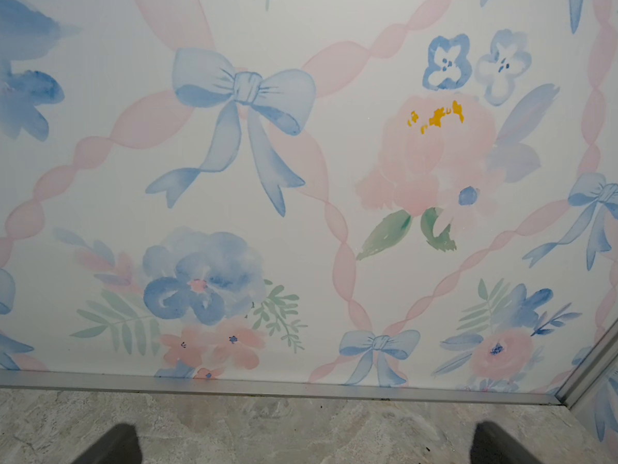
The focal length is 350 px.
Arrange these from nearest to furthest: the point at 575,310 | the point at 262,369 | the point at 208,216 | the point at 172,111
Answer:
the point at 172,111, the point at 208,216, the point at 262,369, the point at 575,310

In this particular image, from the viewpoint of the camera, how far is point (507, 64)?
41.2 centimetres

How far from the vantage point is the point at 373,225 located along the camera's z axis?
1.535 feet

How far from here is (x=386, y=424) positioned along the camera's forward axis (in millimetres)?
527

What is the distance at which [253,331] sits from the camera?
0.499 m

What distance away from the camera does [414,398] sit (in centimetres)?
60.0

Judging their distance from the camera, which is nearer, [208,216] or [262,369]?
[208,216]

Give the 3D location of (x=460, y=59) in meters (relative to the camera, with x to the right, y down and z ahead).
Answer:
(0.172, -0.182, 0.397)

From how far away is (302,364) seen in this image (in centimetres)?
55.0

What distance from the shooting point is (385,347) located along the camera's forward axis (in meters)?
0.578

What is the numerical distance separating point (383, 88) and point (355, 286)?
0.253 m

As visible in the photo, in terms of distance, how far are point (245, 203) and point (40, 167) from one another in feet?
0.674

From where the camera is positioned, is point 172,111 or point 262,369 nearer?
point 172,111

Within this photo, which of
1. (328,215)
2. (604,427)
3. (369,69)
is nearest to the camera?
(369,69)

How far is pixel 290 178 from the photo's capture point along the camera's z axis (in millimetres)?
412

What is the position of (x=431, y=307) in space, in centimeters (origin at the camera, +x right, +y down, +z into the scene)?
(20.0, 11.5, 56.2)

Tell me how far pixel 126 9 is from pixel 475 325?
2.089 feet

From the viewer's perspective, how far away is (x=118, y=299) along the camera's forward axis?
42.9 cm

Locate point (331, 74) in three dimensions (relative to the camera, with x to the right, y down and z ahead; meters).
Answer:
(0.024, -0.156, 0.372)

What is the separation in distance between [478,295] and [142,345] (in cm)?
52.0

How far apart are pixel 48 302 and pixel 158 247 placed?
5.72 inches

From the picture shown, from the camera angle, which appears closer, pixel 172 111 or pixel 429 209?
pixel 172 111

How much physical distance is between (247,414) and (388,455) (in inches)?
8.12
